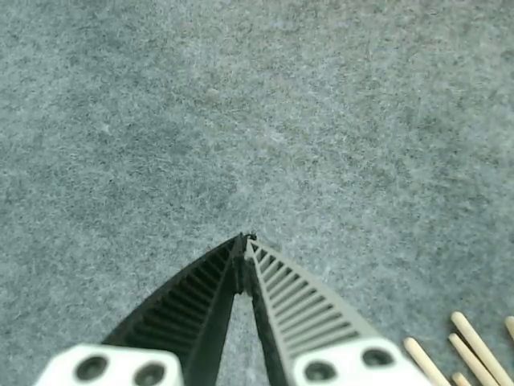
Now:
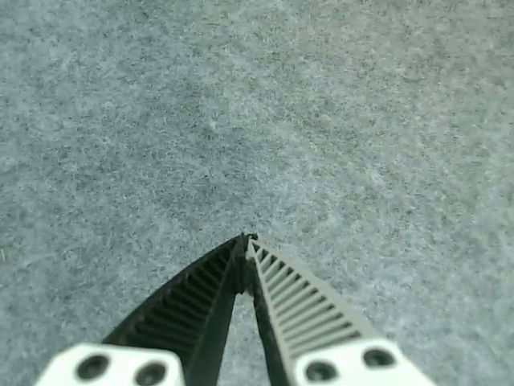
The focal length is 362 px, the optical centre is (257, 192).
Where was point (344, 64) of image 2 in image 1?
[221, 33]
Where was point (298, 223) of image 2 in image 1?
[211, 202]
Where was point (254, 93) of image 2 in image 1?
[140, 86]
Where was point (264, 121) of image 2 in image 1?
[156, 110]
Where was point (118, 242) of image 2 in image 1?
[42, 267]
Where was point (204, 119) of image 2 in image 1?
[97, 125]
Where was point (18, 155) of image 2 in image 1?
out of view
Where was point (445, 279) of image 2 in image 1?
[361, 216]
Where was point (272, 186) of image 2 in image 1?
[178, 172]
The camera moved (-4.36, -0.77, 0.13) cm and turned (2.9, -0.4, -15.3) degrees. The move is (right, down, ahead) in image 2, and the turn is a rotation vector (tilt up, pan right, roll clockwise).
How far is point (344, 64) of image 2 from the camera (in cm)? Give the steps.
In image 1: (221, 33)
Lens distortion: small
Corrected for the turn = (221, 33) rotated by (-2.9, 0.4, 15.3) degrees = (264, 51)
Parallax in x = 264 - 344 = -80 px
Pixels from centre = 264 - 257 = 7 px
Depth = (focal length × move right - pixels from centre × move ahead) / parallax = (362 × (-4.36) - 7 × 0.13) / (-80) = (-1578.32 - 0.91) / (-80) = -1579.23 / (-80) = 19.7 cm
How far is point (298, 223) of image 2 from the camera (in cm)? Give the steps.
In image 1: (211, 202)
Lens distortion: small
Corrected for the turn = (211, 202) rotated by (-2.9, 0.4, 15.3) degrees = (210, 208)
Parallax in x = 210 - 298 = -88 px
Pixels from centre = 210 - 257 = -47 px
Depth = (focal length × move right - pixels from centre × move ahead) / parallax = (362 × (-4.36) - (-47) × 0.13) / (-88) = (-1578.32 - (-6.11)) / (-88) = -1572.21 / (-88) = 17.9 cm
